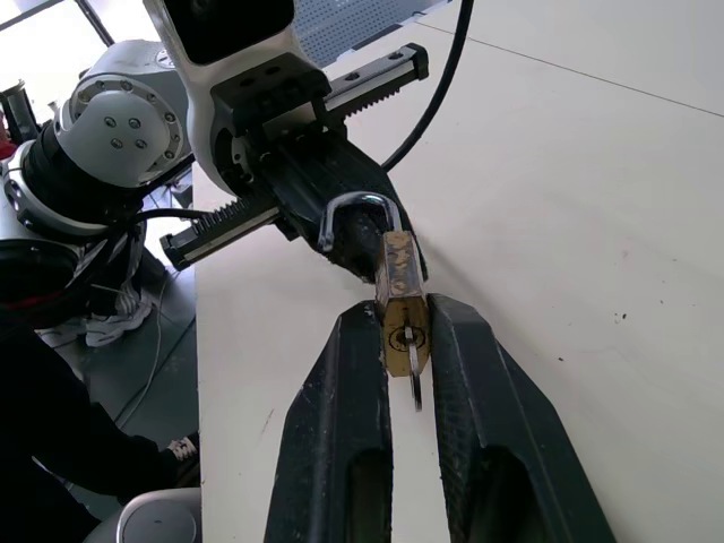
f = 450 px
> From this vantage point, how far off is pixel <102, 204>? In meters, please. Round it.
~0.25 m
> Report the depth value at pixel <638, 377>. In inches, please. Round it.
~7 in
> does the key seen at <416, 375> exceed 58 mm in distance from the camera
Yes
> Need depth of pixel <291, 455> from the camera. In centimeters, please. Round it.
~6 cm
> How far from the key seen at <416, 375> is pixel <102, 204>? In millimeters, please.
~226 mm
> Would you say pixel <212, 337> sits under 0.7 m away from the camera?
Yes
